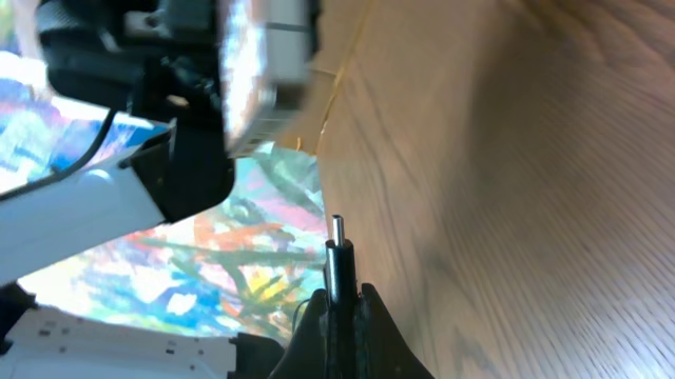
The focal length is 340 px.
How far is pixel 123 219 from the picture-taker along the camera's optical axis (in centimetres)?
24.8

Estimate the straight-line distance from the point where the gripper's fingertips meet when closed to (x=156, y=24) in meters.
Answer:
0.147

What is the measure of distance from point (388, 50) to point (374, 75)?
0.157 feet

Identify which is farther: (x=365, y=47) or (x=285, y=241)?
(x=285, y=241)

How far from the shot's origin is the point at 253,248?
1093 millimetres

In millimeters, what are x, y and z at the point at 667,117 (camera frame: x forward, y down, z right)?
(170, -35, 166)

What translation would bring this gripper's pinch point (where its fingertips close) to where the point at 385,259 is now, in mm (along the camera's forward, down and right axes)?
(330, 54, 64)

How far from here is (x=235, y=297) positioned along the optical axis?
1.254 m

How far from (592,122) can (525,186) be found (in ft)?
0.189

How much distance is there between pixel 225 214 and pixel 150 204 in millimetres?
758

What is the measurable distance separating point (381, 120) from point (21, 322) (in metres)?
0.454

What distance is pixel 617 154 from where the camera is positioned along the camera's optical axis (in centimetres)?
18.8

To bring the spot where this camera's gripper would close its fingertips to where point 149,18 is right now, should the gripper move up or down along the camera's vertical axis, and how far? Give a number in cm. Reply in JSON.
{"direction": "up", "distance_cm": 11.1}

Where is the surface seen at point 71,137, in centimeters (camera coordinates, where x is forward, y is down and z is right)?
(77.8, -11.5, -60.4)

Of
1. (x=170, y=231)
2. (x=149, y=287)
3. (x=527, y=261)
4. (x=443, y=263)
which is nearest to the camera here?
(x=527, y=261)

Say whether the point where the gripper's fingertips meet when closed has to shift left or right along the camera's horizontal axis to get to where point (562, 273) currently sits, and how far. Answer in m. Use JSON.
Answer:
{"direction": "right", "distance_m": 0.139}

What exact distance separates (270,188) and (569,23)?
0.794 m

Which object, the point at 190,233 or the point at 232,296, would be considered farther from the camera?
the point at 232,296

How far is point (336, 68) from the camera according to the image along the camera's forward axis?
727 millimetres

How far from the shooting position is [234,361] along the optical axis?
0.359 metres

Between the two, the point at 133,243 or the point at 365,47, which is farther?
the point at 133,243

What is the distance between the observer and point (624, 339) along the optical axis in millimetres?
171

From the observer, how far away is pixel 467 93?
0.322 meters

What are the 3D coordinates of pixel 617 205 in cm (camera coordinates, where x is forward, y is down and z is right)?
(18.4, 1.0, 15.4)

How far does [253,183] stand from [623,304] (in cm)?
83.3

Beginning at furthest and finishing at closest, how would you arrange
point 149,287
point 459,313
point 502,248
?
point 149,287, point 459,313, point 502,248

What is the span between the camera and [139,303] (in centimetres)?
121.3
